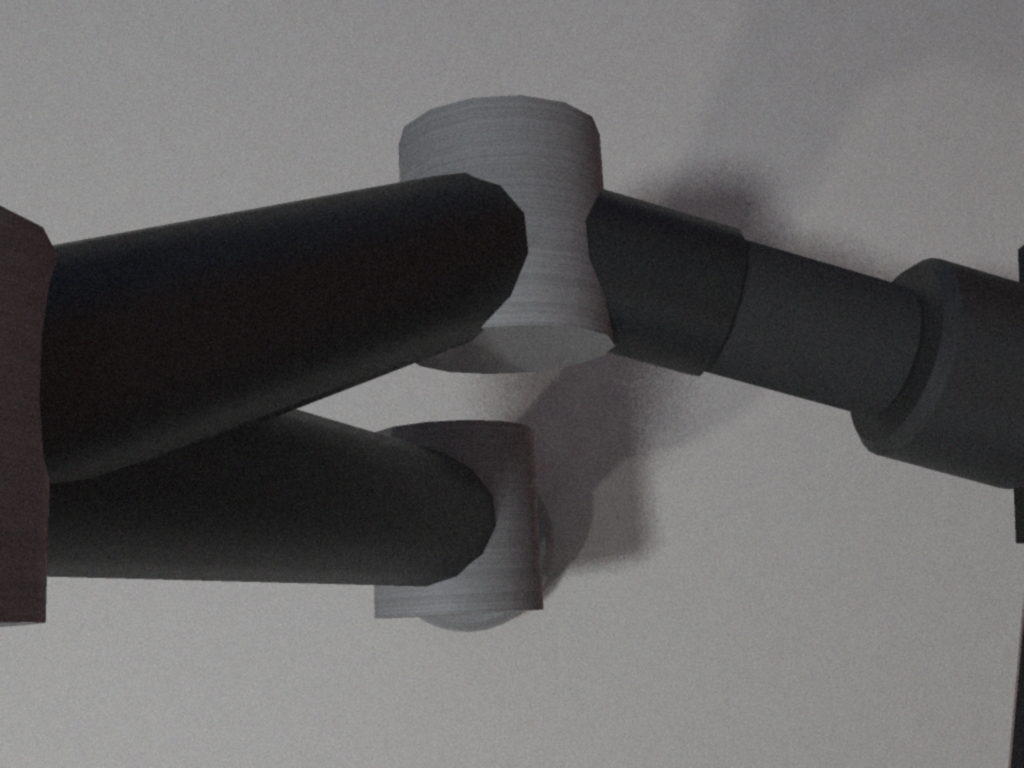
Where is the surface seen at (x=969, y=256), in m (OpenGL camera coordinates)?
(0.244, 0.068, -0.617)

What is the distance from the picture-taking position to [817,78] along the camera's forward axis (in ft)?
2.094

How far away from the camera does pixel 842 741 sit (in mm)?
567

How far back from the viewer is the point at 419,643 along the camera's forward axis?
0.577 meters

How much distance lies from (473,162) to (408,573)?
0.437 feet

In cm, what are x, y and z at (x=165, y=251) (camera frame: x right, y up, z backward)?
(-7.1, 2.7, -23.6)

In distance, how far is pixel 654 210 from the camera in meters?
0.354

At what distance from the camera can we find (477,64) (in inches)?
25.20

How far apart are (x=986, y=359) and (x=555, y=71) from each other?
356 millimetres

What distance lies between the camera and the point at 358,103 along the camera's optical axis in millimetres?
636

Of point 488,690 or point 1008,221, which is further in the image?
point 1008,221

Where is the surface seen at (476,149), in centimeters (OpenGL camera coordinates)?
(-1.0, 6.8, -33.4)

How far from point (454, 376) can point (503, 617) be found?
0.429 ft

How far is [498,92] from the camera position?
2.089 ft

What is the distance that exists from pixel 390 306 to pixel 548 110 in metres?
0.095

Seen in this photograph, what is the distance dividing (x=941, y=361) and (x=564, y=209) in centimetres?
12.3

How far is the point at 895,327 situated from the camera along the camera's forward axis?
35.6 cm

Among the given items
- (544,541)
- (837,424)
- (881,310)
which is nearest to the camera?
(881,310)

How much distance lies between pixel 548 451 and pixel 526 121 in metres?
0.283

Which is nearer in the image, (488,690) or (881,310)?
(881,310)

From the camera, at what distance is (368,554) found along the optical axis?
338 mm

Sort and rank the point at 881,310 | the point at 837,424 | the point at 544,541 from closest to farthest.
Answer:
the point at 881,310 < the point at 544,541 < the point at 837,424

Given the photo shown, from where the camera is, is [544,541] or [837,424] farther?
[837,424]
